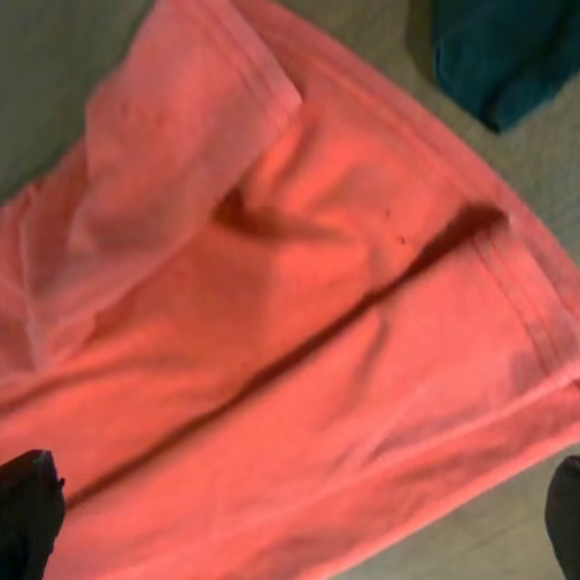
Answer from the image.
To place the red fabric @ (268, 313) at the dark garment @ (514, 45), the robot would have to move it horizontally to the right in the image.
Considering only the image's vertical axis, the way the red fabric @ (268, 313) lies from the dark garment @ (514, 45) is down.
